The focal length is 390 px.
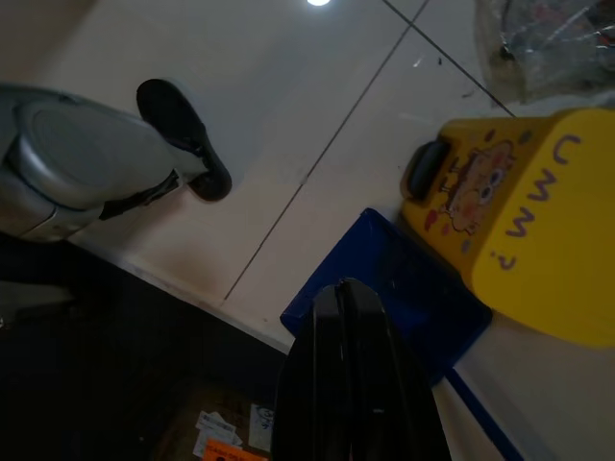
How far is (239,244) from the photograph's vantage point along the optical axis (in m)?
0.634

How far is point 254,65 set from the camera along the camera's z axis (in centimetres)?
56.4

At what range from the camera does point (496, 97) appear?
56.2 cm

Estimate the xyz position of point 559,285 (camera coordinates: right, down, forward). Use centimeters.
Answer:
(23.2, 5.6, 35.1)

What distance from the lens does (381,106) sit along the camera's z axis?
588 millimetres

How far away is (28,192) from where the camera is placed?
0.223m

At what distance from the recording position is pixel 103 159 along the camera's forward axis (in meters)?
0.265

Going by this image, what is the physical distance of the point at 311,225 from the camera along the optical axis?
63.3 cm

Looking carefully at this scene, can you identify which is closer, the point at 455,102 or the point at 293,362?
the point at 293,362

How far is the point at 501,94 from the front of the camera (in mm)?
558

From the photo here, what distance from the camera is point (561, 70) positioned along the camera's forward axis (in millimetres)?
504

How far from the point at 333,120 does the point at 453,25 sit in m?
0.210

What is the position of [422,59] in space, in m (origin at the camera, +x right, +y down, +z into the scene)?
(0.171, -0.243, 0.569)

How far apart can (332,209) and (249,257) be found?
158 mm

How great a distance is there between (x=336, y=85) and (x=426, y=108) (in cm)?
14.0

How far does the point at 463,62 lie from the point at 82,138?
0.513 meters

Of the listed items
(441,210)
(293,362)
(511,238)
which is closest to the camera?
(293,362)

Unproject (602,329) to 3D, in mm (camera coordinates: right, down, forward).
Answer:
(278, 99, 360)

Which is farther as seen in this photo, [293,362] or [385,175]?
[385,175]

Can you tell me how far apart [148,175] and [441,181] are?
0.385 m

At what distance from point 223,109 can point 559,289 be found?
47.9 cm

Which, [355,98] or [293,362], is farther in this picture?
[355,98]

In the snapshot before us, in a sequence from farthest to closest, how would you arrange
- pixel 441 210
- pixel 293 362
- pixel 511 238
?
1. pixel 441 210
2. pixel 511 238
3. pixel 293 362
